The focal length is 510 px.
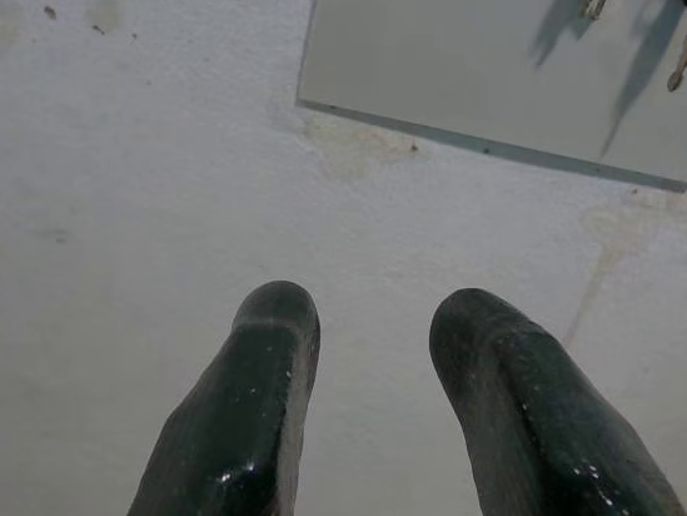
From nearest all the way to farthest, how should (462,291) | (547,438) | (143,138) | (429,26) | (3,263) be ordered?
1. (547,438)
2. (462,291)
3. (429,26)
4. (143,138)
5. (3,263)

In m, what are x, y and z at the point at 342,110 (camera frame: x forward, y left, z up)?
(0.353, 0.001, 0.101)

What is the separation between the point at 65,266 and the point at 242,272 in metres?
0.154

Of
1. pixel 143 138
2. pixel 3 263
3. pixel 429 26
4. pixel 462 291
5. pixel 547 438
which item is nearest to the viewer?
pixel 547 438

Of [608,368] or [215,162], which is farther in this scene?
[608,368]

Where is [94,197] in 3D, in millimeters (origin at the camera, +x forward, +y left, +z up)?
(400, 197, 48)

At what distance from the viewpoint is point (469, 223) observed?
38.8 centimetres

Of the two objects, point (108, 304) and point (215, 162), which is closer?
point (215, 162)

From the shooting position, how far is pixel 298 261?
41.5 cm

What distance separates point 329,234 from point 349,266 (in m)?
0.032

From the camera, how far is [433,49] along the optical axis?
328mm

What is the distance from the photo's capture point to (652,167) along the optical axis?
0.357 meters

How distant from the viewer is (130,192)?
396mm

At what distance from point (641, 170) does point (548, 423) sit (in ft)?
1.176

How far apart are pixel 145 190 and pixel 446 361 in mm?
352

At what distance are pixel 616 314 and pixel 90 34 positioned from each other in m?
0.449

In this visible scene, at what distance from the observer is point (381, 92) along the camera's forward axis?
344 mm

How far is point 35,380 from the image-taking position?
497mm

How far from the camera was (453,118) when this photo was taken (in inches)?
13.74

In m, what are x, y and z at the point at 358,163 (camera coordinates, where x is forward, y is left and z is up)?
(0.371, -0.011, 0.068)

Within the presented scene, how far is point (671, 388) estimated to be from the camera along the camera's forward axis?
17.86 inches

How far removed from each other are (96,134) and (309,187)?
0.162m

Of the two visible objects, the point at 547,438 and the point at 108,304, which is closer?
the point at 547,438
